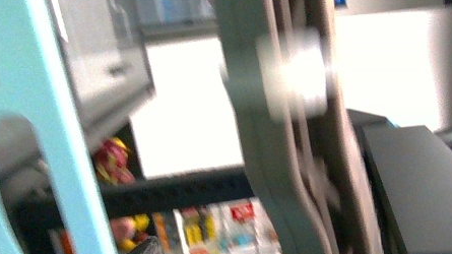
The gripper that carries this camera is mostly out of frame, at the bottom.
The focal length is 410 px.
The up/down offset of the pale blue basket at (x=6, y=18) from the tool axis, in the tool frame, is 3.3 cm up.
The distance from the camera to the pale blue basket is 20.4 cm.
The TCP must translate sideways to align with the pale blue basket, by 15.1 cm left.
